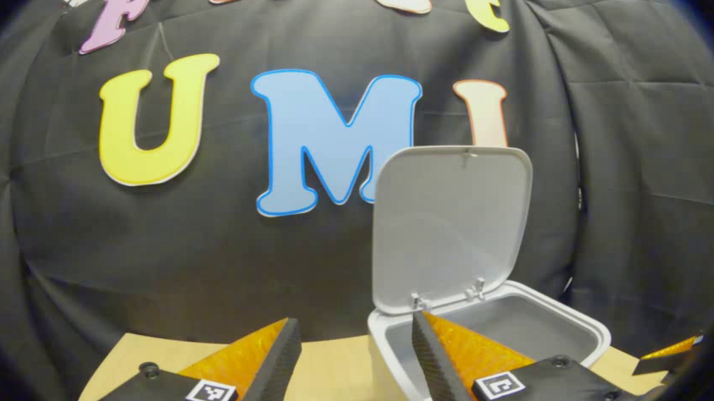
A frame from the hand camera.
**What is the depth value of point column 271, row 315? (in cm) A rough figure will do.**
It's 57 cm away.

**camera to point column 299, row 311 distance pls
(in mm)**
That's 588 mm.

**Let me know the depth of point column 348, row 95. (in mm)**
The depth is 571 mm.

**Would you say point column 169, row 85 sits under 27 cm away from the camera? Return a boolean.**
false

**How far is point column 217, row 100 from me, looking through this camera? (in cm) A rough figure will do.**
The depth is 51 cm.

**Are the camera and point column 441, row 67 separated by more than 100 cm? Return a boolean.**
false

